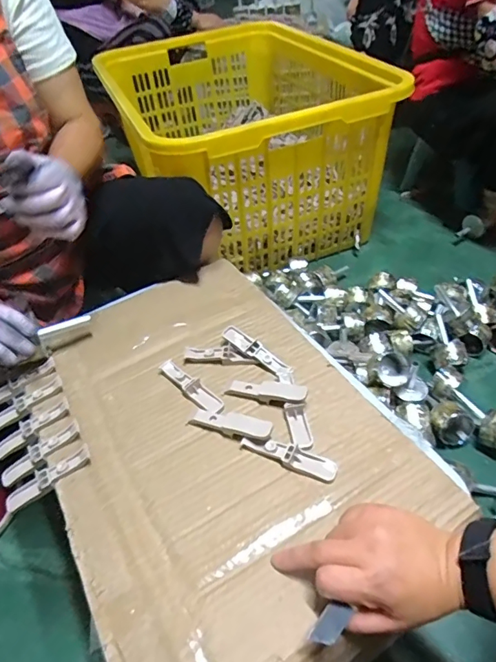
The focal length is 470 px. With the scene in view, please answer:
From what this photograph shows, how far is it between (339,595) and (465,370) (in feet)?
2.195

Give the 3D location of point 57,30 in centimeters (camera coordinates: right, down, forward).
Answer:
(-27.9, -44.0, 69.0)

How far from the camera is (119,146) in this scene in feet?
6.274

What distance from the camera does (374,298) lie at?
1014mm

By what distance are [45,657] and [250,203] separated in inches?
34.22

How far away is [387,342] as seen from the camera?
91.7cm

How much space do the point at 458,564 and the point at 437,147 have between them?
119.3 cm

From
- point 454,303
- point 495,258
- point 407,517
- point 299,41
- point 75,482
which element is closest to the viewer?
point 407,517

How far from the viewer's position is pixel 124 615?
391 millimetres

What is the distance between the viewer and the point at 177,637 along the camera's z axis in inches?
14.69

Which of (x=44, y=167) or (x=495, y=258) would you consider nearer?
(x=44, y=167)

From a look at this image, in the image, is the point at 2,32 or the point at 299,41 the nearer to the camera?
the point at 2,32

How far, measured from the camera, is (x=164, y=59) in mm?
1486

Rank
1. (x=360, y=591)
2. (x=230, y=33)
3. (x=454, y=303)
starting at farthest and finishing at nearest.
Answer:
(x=230, y=33) > (x=454, y=303) > (x=360, y=591)

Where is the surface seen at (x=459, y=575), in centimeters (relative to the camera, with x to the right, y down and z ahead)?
(16.1, 18.7, 35.9)

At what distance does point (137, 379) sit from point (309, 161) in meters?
0.702

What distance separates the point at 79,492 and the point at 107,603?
11.6cm

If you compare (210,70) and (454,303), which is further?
(210,70)

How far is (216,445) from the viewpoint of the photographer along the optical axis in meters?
0.500

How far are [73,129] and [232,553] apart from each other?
2.111 ft

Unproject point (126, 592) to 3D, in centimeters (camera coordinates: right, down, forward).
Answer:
(-10.4, 22.4, 40.4)

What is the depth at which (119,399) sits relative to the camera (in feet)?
1.841

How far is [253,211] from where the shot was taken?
1.060 metres
